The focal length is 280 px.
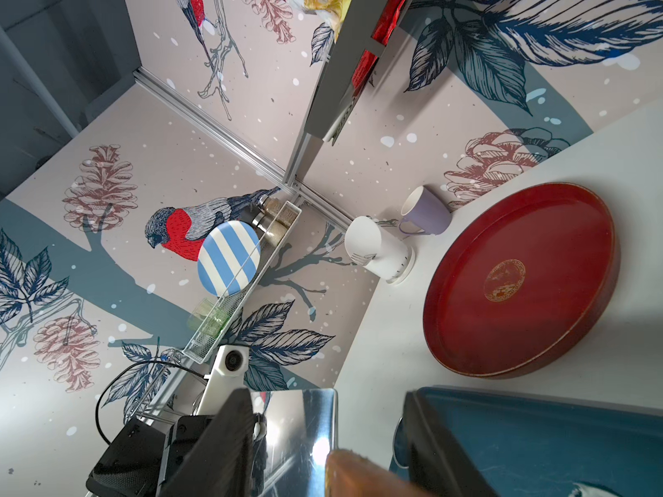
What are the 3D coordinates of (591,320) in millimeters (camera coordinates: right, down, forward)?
(267, 69, 277)

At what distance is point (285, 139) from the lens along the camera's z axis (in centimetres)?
80.1

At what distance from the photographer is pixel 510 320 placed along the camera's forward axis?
1.214 ft

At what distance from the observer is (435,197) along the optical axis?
67.1 cm

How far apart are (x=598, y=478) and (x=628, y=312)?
5.61 inches

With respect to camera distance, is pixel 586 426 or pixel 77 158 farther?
pixel 77 158

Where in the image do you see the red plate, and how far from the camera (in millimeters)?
(535, 240), 406 millimeters

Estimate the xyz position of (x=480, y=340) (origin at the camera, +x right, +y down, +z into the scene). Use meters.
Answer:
(0.217, 0.124, 0.400)

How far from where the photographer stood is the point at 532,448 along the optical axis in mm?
269

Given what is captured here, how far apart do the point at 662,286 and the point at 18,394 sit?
1095 millimetres

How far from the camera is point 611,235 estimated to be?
293 millimetres

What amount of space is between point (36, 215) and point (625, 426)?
113.8 centimetres

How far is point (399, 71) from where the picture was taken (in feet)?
1.731

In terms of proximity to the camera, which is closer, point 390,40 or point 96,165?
point 390,40

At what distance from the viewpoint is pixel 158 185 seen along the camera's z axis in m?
0.834

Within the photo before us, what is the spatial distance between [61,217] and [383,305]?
0.877m

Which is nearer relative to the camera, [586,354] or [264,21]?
[586,354]

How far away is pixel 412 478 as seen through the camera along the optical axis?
65mm
